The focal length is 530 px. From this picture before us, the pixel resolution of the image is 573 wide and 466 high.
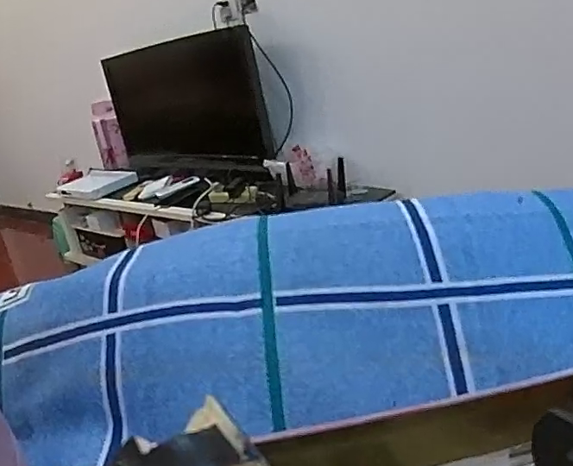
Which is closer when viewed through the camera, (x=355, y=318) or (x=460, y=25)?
(x=355, y=318)

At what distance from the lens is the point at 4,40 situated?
2.75m

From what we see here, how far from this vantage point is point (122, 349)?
23.1 centimetres

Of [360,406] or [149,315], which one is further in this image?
[149,315]

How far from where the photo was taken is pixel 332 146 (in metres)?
1.63

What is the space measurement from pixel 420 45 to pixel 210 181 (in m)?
0.81

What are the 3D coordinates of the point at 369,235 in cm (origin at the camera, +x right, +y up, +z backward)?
(4.0, 0.0, -25.6)

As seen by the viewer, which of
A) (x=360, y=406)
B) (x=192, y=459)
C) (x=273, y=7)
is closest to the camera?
(x=192, y=459)

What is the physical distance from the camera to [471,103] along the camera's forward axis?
4.254 ft

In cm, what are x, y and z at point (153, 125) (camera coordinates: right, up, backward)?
(-48.6, 42.0, -193.2)

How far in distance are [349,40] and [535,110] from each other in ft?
1.80

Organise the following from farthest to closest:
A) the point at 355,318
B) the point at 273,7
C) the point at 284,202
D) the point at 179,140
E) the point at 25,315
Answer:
1. the point at 179,140
2. the point at 273,7
3. the point at 284,202
4. the point at 25,315
5. the point at 355,318

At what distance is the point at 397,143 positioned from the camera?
1.49 m

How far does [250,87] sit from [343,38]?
1.060 ft

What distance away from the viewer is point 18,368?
0.24 metres

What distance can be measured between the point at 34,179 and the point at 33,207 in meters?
0.27

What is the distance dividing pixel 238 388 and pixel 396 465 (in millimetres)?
76

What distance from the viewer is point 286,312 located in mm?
230

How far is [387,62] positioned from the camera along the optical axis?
140.6 cm

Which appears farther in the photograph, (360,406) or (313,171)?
(313,171)

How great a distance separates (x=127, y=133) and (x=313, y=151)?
2.670 feet

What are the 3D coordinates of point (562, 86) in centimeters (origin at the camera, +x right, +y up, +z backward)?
(66.1, 38.5, -112.2)

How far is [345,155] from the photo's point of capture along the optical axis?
63.63 inches
